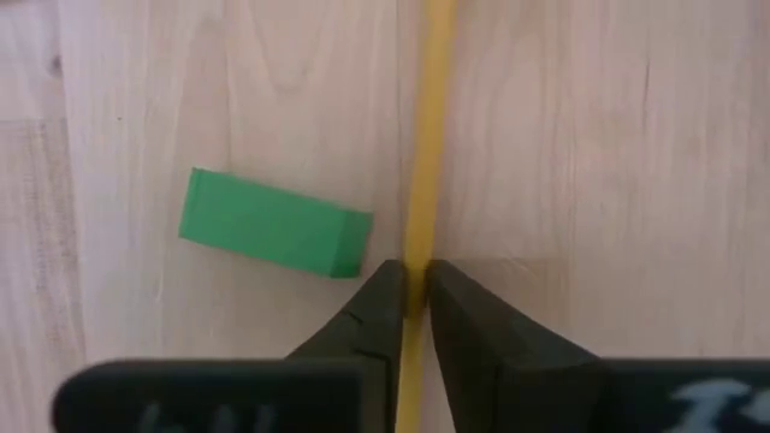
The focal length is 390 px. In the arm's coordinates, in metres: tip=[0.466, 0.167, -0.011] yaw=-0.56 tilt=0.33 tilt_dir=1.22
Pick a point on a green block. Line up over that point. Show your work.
Green block: pixel (290, 229)
Where the gripper would land: (421, 279)
Error right in the image ≈ -0.033 m
Error up in the image ≈ 0.015 m
Image right, in the arm's axes = (cos(yaw), sin(yaw)) = (cos(-0.56), sin(-0.56)) = (0.847, -0.531)
Image up, in the arm's axes = (-sin(yaw), cos(yaw)) = (0.531, 0.847)
Move = error right × image right + error up × image up = -0.033 × (0.847, -0.531) + 0.015 × (0.531, 0.847) = (-0.020, 0.030) m
Target = tip + move = (0.466, 0.167) + (-0.020, 0.030) = (0.446, 0.197) m
Distance to move = √((-0.020)² + 0.030²) = 0.036 m
Lined up before moving (within 0.02 m)? 0.036 ≥ 0.02, so no
